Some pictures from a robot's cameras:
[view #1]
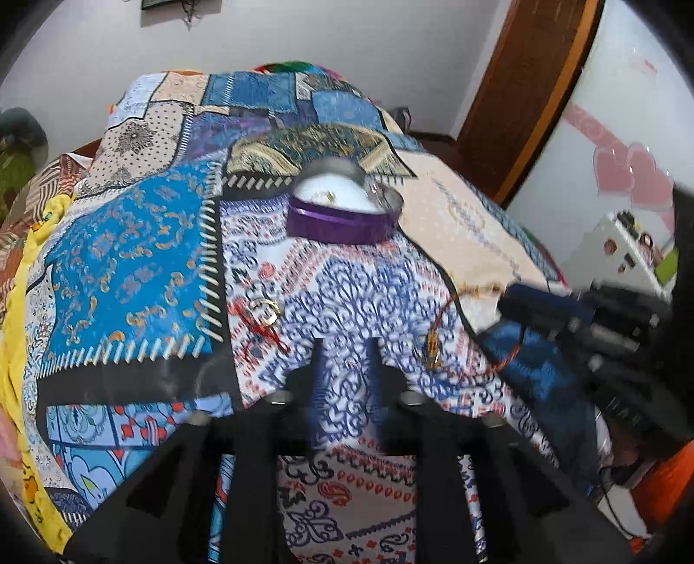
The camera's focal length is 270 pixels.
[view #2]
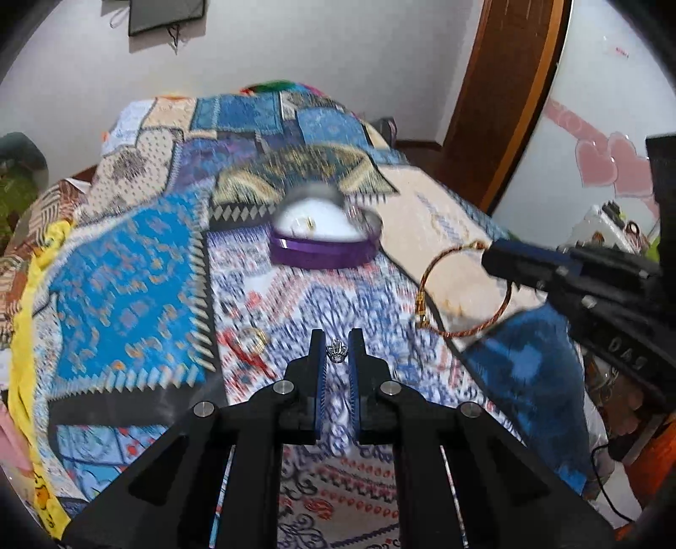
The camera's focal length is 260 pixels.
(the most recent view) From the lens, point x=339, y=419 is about 144 mm away.
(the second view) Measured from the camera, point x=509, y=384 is 145 mm away.
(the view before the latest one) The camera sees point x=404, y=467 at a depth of 112 mm.
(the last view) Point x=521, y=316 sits 180 mm from the camera.
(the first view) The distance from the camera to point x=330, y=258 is 206 mm.
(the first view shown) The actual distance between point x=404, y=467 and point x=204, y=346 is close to 139 mm.
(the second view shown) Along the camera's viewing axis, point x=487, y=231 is 315 mm out.
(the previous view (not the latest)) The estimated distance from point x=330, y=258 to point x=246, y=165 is 148 mm.
